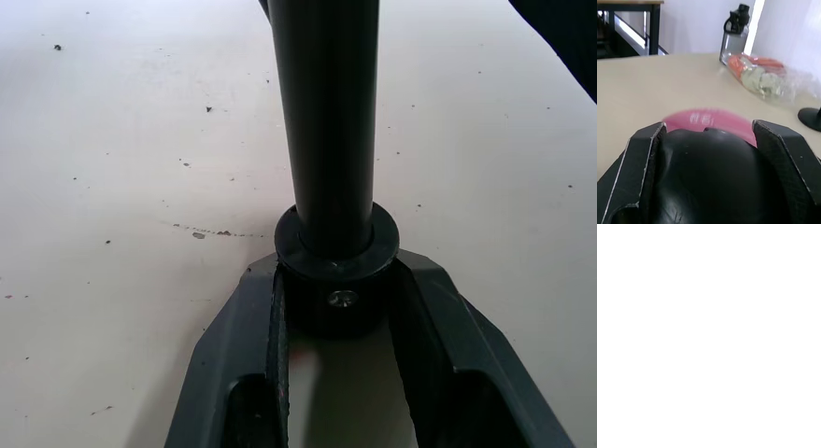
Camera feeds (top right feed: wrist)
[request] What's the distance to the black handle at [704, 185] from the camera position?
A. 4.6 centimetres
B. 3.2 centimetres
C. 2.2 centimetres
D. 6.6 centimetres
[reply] D.
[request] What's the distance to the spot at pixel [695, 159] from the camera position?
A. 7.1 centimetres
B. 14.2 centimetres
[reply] A.
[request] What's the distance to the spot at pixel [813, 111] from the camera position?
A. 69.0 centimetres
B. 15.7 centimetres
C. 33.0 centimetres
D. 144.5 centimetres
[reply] A.
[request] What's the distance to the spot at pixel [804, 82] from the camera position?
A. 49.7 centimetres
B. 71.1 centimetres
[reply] B.
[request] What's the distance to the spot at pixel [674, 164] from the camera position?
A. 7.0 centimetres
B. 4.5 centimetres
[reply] A.
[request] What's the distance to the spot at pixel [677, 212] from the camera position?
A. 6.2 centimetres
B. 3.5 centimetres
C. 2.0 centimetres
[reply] A.
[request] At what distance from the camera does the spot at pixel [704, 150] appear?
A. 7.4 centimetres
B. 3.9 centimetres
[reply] A.
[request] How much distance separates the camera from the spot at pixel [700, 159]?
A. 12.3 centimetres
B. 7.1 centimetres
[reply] B.
